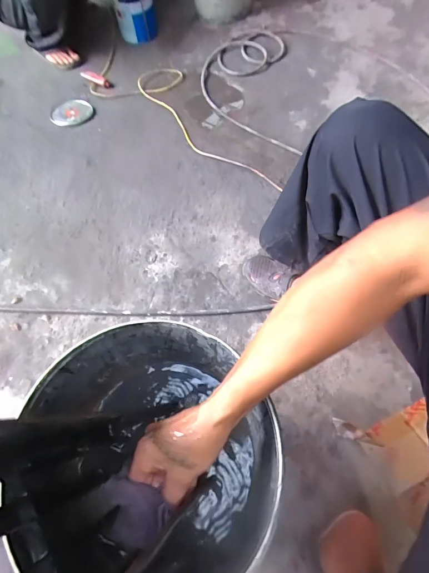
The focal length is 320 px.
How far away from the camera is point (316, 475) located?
66.5 centimetres

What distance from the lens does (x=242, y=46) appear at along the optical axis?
1312 millimetres

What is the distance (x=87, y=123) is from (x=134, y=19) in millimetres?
515

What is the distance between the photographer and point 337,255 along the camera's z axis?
292 millimetres

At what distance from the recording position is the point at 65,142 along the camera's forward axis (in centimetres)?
111.6

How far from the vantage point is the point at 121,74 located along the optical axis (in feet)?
4.304

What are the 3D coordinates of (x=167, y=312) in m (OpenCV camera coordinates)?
(-0.120, 0.066, 0.820)

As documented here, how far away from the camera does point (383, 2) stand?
128.6cm

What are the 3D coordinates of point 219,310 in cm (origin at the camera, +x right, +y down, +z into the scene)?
(1.3, 6.1, 81.3)

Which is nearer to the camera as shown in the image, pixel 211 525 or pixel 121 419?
pixel 211 525

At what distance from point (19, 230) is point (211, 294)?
61.0cm

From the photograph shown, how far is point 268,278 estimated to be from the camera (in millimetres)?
805

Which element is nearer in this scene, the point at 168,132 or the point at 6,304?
the point at 6,304

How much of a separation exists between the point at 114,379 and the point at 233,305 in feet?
1.253

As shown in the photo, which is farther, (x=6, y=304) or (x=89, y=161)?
(x=89, y=161)

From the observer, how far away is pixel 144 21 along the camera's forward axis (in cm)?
129.9

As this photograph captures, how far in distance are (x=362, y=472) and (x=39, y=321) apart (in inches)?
32.54

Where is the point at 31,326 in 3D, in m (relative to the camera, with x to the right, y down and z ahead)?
(-0.465, 0.102, 0.814)

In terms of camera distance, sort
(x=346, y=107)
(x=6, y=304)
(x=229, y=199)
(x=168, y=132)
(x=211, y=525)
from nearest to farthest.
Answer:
1. (x=346, y=107)
2. (x=211, y=525)
3. (x=6, y=304)
4. (x=229, y=199)
5. (x=168, y=132)

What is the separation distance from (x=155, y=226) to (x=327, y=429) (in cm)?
69.7

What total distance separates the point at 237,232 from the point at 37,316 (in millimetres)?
591

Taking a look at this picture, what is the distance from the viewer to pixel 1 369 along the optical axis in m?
0.765

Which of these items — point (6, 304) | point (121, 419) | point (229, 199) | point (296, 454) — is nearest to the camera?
point (121, 419)
